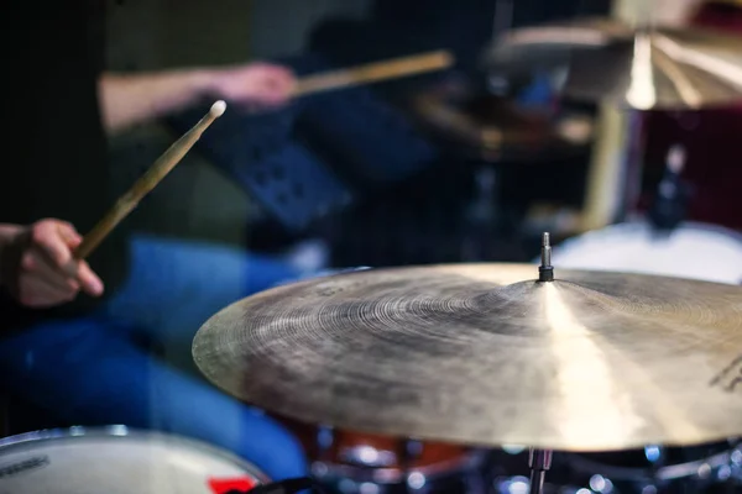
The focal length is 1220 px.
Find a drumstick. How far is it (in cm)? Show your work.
Location: (374, 72)
Edge pixels: (294, 89), (453, 57)
Apparent size = √((453 - 294)² + (89 - 57)²) = 162 px
Physical size ≈ 27.3 cm
Depth = focal length · physical size / apparent size = 1220 · 27.3 / 162 = 205.6 cm
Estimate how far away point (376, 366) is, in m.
1.027
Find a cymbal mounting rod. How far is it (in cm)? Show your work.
Location: (545, 259)
Edge pixels: (545, 280), (547, 232)
Apparent size = √((547 - 545)² + (280 - 232)²) = 48 px
Physical size ≈ 4.5 cm
Depth = focal length · physical size / apparent size = 1220 · 4.5 / 48 = 114.4 cm
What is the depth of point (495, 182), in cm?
224.4
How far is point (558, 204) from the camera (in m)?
2.296
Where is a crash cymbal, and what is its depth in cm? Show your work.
Location: (497, 125)
Edge pixels: (411, 105), (588, 143)
Apparent size = √((588 - 411)² + (143 - 105)²) = 181 px
Physical size ≈ 31.3 cm
Depth = focal length · physical size / apparent size = 1220 · 31.3 / 181 = 211.0 cm
